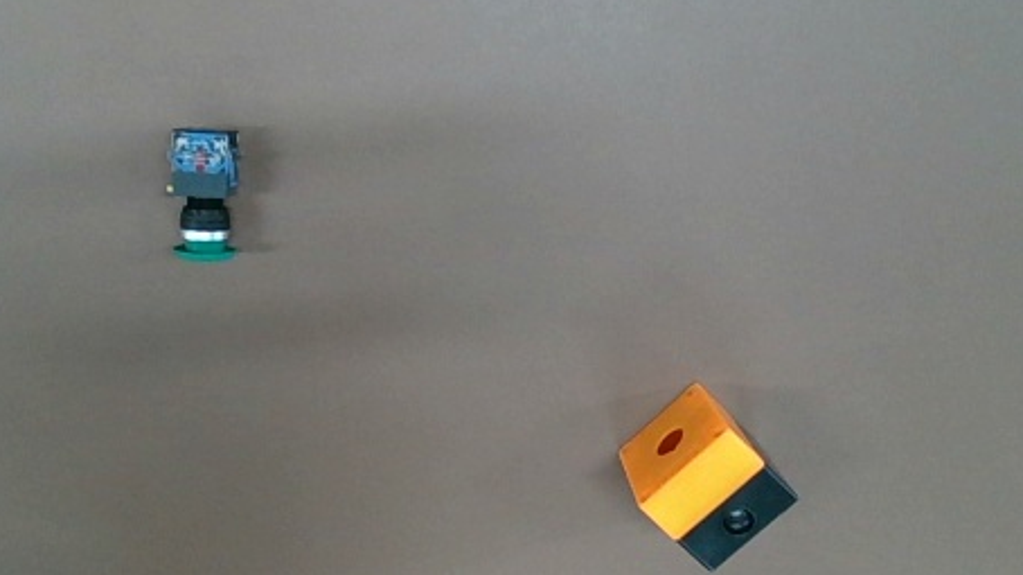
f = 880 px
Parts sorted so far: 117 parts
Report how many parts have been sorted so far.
So far, 117 parts have been sorted.
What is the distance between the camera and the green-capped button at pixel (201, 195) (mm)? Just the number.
513
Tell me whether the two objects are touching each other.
No, they're far apart.
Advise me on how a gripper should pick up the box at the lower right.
Turn the gripper to match the box's angle and close it on two opposite flat sides.
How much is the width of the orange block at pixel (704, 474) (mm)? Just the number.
93
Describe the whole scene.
Two objects lie far apart on a plain grey-brown surface. At the upper left is a push-button part with a green cap, a black collar and a blue and grey body. At the lower right is a box with a yellow-orange upper part, a black base and round holes.
